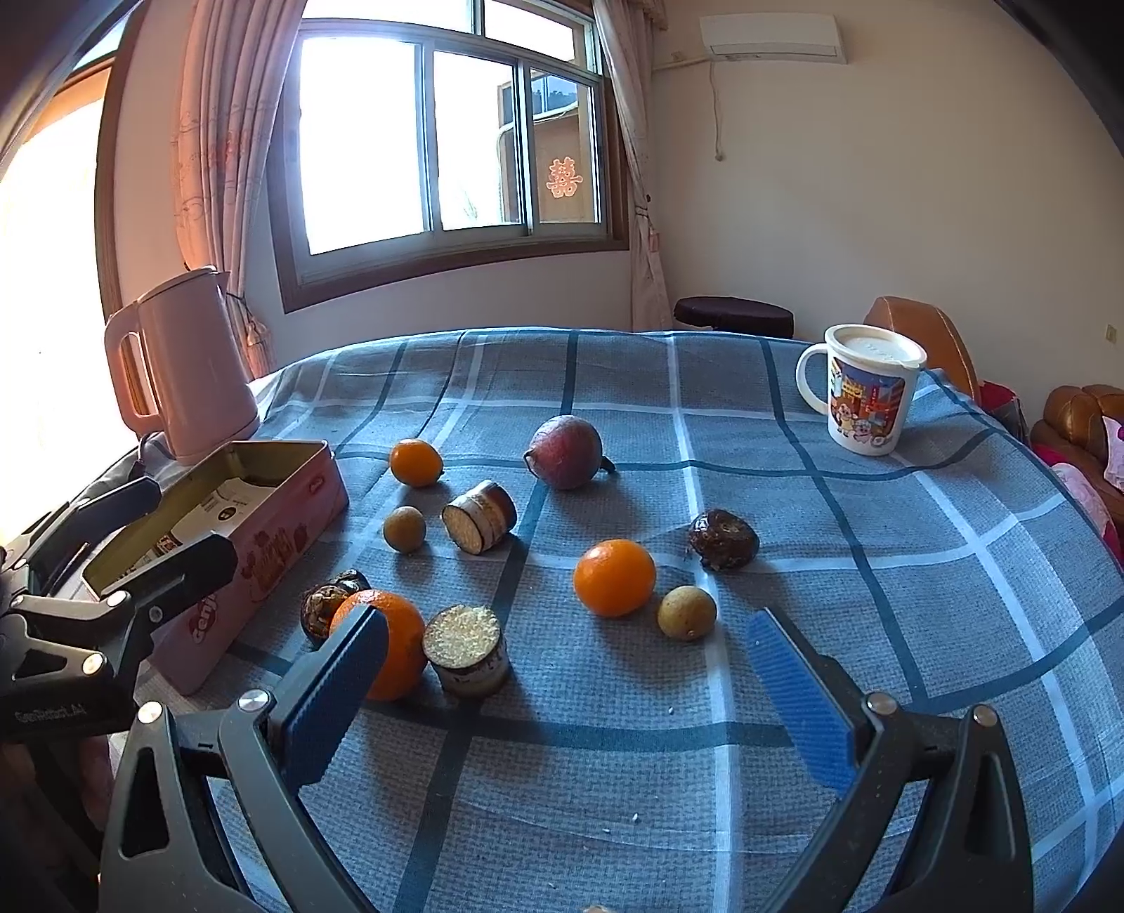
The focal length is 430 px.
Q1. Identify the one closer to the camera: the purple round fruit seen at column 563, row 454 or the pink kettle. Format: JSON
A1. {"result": "purple round fruit"}

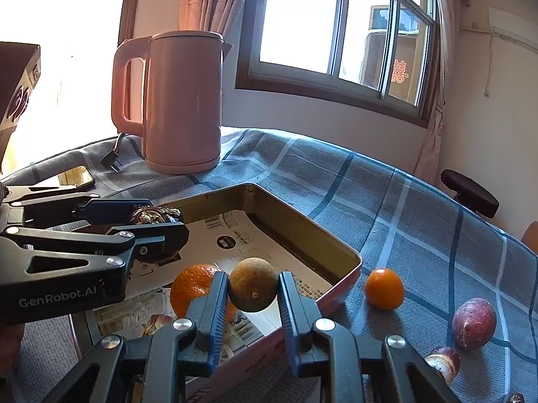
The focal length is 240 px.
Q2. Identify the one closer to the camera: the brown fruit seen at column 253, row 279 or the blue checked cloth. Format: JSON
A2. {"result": "brown fruit"}

